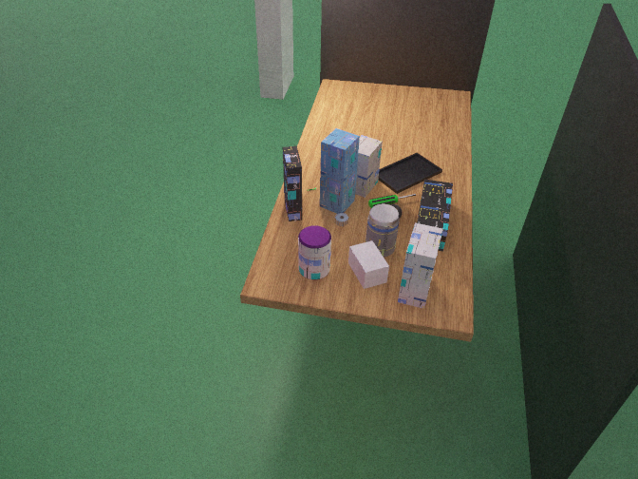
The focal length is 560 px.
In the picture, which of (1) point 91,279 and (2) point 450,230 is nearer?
(2) point 450,230

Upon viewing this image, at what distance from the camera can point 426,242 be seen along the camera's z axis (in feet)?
3.83

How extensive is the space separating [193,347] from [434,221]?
43.38 inches

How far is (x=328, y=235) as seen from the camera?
1.25 m

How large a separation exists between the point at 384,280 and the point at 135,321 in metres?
1.22

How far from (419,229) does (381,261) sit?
124 millimetres

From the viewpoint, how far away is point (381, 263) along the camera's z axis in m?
1.26

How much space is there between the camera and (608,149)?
1.50m

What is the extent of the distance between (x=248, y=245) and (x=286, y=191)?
1.05 m

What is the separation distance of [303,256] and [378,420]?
0.85 m

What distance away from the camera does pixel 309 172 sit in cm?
160.2

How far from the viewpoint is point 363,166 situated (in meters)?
1.46

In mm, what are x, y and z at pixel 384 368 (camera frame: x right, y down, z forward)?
(233, 456, 2000)

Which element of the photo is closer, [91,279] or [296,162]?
[296,162]

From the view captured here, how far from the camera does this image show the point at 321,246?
1.23m

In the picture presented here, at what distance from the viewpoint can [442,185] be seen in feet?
4.78

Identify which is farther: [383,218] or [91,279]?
[91,279]

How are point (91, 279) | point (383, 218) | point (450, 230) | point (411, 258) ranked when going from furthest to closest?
point (91, 279), point (450, 230), point (383, 218), point (411, 258)

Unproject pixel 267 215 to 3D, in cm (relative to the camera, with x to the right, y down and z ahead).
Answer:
(-24.1, -11.3, 258.9)

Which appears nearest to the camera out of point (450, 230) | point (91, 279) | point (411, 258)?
point (411, 258)

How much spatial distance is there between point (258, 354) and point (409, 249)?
1041mm

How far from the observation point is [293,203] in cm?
140.8

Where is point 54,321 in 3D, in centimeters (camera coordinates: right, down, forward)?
(-103.3, 32.1, 211.0)
